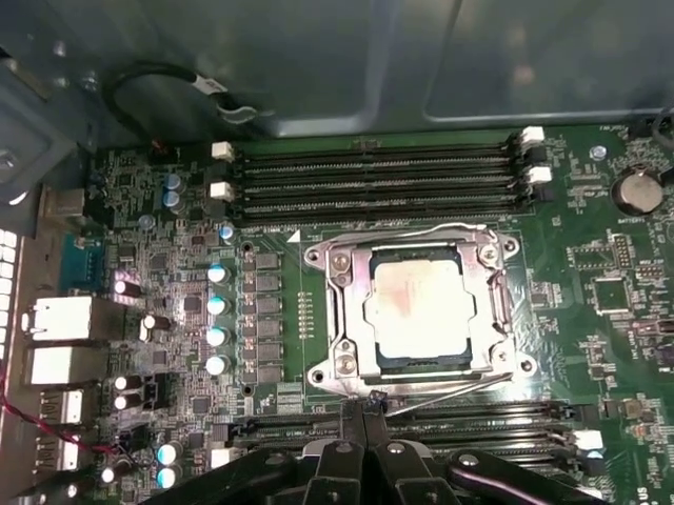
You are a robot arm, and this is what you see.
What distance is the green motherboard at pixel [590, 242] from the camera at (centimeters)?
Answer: 20.3 cm.
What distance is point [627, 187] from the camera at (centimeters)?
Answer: 20.3 cm.
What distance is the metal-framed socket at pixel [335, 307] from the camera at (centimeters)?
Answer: 19.4 cm.
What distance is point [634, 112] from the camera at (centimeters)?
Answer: 21.0 cm.
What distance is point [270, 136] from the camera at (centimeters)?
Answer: 21.8 cm.
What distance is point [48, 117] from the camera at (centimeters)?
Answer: 14.8 cm.
